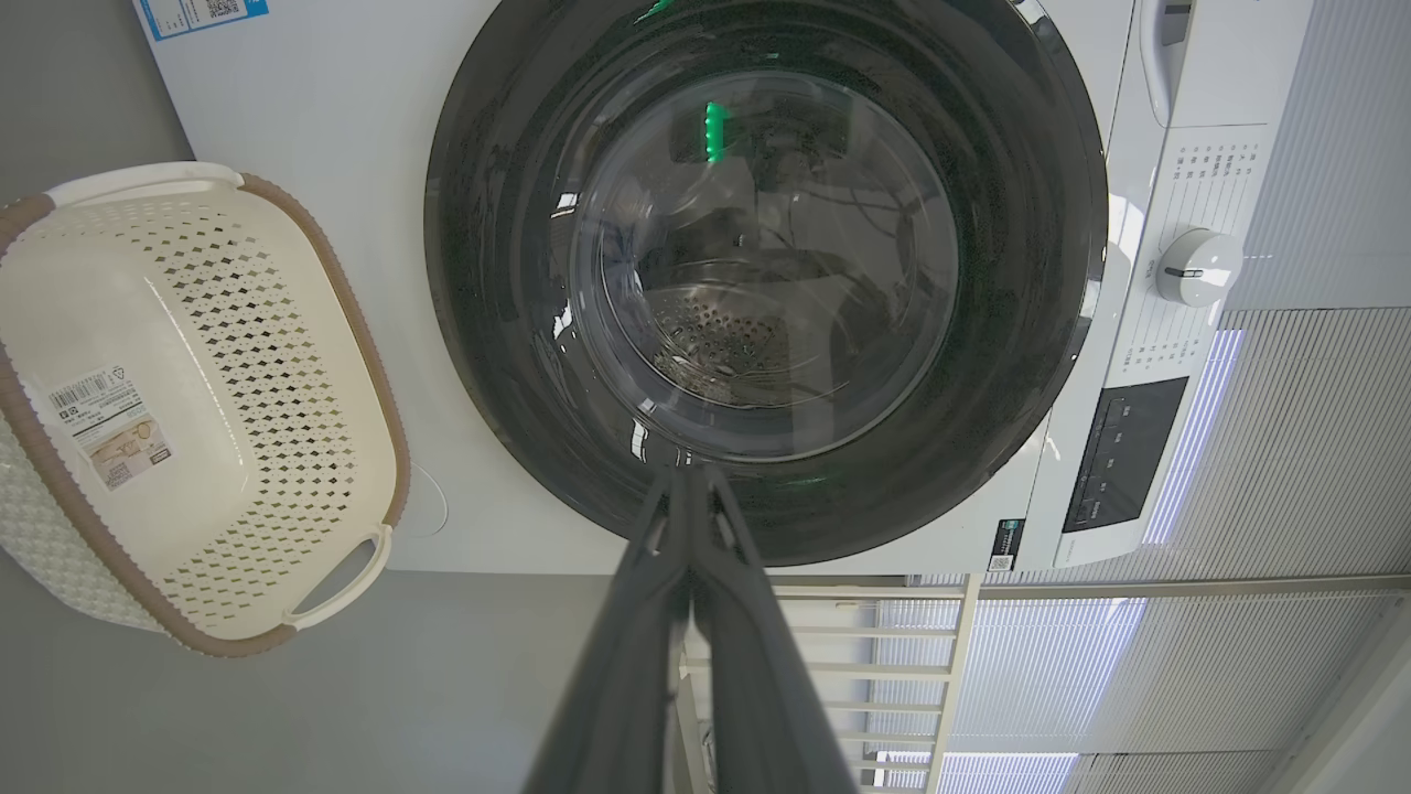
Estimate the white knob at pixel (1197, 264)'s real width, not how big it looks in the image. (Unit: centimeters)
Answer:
About 4.7 cm across.
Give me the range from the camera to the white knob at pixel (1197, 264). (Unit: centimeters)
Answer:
Depth: 36.0 cm.
